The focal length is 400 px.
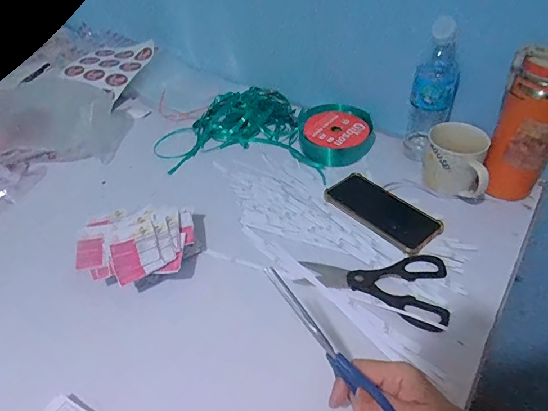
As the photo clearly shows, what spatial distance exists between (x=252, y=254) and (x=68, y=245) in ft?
0.91

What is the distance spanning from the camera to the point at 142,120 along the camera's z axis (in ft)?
2.78

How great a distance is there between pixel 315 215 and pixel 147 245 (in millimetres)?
246

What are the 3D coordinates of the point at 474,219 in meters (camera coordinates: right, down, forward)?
(0.291, 0.021, 0.578)

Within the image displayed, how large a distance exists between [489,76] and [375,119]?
0.649 feet

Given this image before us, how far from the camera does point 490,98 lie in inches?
25.18

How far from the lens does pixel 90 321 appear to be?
521mm

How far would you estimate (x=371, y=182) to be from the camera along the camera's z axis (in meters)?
0.64

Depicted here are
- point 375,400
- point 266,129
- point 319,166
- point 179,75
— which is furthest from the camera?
point 179,75

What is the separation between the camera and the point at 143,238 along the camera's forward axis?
0.54 m

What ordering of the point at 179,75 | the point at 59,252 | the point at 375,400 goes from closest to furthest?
1. the point at 375,400
2. the point at 59,252
3. the point at 179,75

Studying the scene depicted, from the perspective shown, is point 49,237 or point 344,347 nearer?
point 344,347

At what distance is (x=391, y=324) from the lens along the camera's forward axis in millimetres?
471

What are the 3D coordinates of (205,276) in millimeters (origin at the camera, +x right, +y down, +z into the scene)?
(-93, 96, 541)

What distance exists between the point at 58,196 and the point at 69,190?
0.02m

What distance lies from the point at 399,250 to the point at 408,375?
209 millimetres

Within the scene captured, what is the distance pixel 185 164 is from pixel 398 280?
0.41 metres

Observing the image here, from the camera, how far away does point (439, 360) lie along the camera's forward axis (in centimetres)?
44.1

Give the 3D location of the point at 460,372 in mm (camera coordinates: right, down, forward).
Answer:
(201, 181, 431)

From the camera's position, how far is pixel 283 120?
0.81m

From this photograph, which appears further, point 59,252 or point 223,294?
point 59,252

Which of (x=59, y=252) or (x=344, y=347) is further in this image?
(x=59, y=252)

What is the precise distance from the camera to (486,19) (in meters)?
0.49
